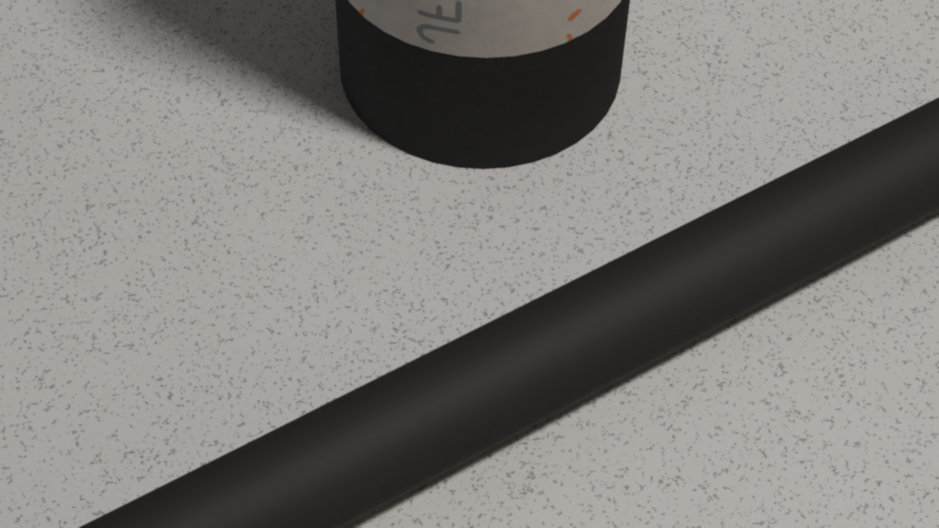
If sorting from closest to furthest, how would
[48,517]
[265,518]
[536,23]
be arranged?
1. [265,518]
2. [48,517]
3. [536,23]

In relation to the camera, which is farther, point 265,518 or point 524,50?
point 524,50

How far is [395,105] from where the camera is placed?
414mm

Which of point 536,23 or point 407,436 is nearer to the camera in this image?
point 407,436

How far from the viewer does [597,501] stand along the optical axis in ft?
1.191

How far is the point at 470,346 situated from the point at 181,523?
0.239 feet

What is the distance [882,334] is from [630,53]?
0.355ft

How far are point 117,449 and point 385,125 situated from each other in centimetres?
11.0

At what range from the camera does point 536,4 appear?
38.0 centimetres

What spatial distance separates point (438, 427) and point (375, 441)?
1.4 cm

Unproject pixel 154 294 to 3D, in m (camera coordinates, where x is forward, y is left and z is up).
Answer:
(0.396, 0.076, -0.007)

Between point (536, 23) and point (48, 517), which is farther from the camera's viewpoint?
point (536, 23)

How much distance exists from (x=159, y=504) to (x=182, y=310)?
72 millimetres

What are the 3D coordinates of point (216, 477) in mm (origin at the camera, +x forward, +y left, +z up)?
(336, 52, -43)

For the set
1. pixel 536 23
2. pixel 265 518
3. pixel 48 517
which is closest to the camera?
pixel 265 518

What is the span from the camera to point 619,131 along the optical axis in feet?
1.415

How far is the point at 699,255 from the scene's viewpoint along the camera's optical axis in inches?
14.71

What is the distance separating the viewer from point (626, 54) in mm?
449

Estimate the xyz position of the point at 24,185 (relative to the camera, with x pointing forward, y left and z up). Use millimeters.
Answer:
(417, 112, 20)

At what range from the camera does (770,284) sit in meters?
0.381

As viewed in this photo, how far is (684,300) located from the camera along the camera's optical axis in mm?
370

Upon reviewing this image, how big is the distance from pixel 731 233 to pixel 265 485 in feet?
0.399

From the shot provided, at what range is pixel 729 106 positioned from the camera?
437mm
